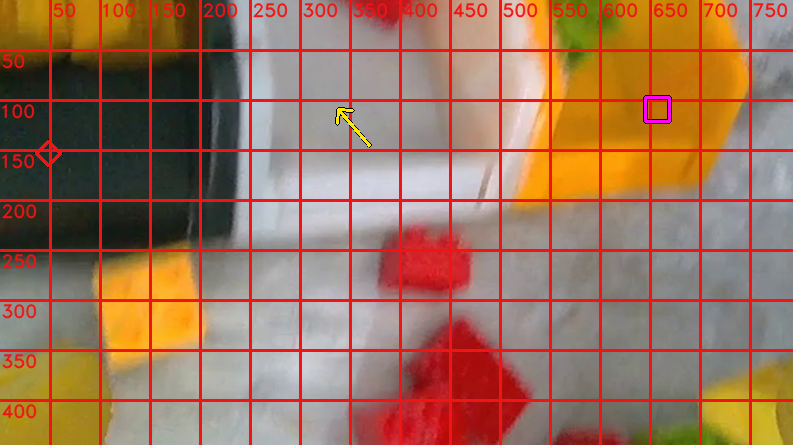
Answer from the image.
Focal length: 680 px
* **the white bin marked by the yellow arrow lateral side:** left
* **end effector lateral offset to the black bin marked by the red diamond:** left: 155mm
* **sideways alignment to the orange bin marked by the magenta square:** right: 120mm
